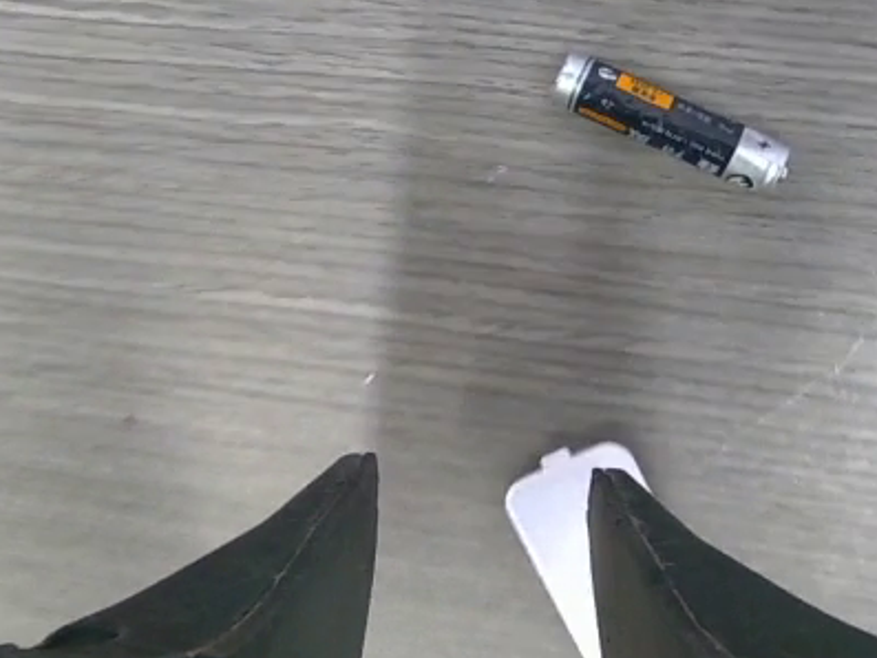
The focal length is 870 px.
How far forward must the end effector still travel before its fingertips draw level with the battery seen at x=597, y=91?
0.051 metres
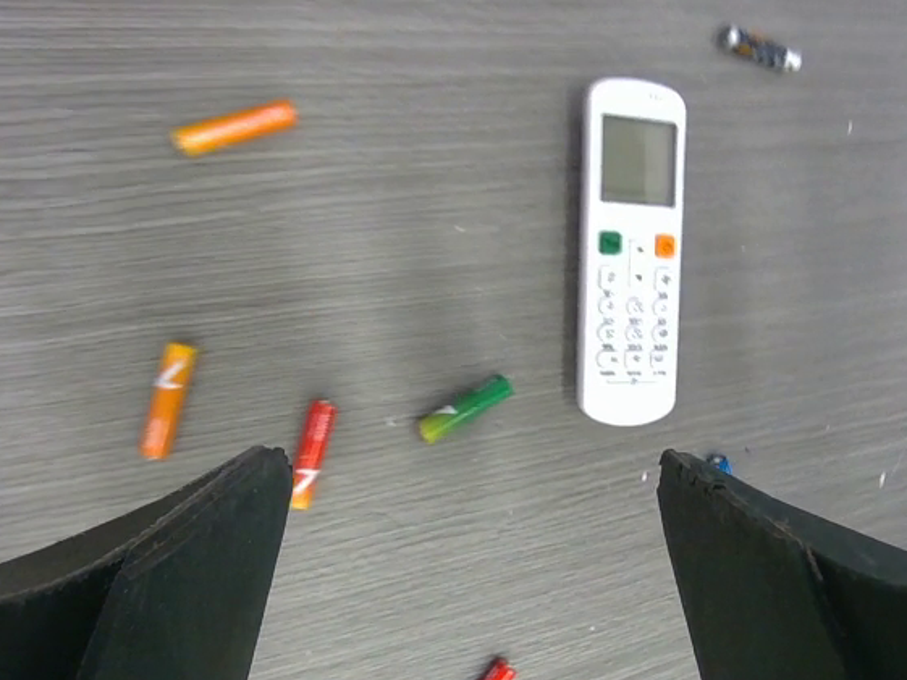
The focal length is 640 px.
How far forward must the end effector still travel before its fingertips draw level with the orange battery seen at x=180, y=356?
0.074 metres
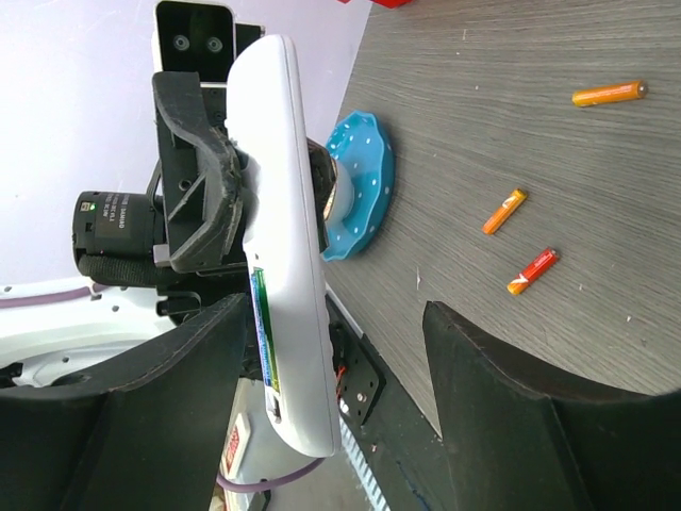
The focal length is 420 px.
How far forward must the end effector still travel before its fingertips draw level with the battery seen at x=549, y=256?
0.099 metres
